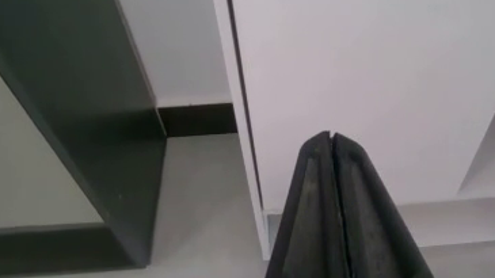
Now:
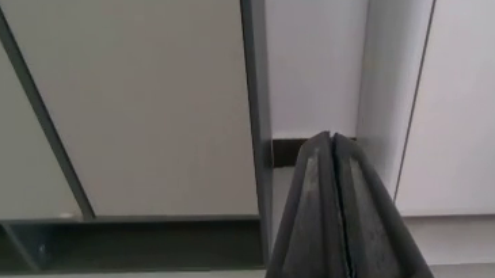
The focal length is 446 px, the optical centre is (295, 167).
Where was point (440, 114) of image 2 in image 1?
[287, 107]
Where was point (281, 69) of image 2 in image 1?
[144, 28]
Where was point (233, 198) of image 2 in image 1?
[66, 206]
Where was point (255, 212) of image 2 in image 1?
[98, 219]
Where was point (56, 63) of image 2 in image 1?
out of view
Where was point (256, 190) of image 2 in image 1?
[90, 198]
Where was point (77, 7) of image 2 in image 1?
out of view
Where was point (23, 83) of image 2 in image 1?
out of view
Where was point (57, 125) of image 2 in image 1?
out of view
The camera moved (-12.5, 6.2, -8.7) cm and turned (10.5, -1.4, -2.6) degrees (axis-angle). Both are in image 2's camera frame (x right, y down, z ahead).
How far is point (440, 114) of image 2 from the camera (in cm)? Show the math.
Same point in image 1: (287, 107)
Lens distortion: small
With the camera's turn undone = (287, 107) rotated by (-10.5, 1.4, 2.6) degrees = (299, 189)
Shift in x = 299 - 440 = -141 px
Pixels from centre = 299 - 295 = 4 px
Depth = (focal length * move right - pixels from centre * move ahead) / shift = (446 * (-12.5) - 4 * (-8.7)) / (-141) = (-5575 - (-34.8)) / (-141) = -5540.2 / (-141) = 39.3 cm
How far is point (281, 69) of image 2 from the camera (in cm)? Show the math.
Same point in image 1: (144, 28)
Lens distortion: small
With the camera's turn undone = (144, 28) rotated by (-10.5, 1.4, 2.6) degrees = (166, 108)
Shift in x = 166 - 281 = -115 px
Pixels from centre = 166 - 295 = -129 px
Depth = (focal length * move right - pixels from centre * move ahead) / shift = (446 * (-12.5) - (-129) * (-8.7)) / (-115) = (-5575 - 1122.3) / (-115) = -6697.3 / (-115) = 58.2 cm
